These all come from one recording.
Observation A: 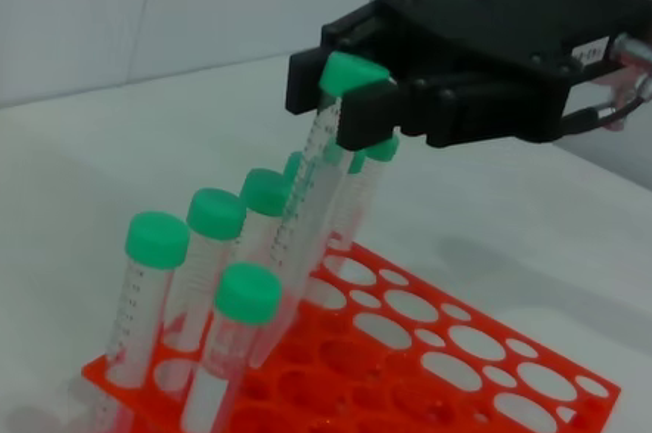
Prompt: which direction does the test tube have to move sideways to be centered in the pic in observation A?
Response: right

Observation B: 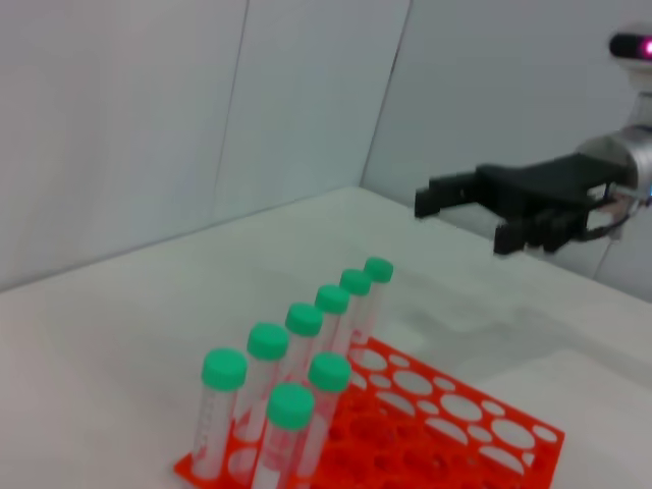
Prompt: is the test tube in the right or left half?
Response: left

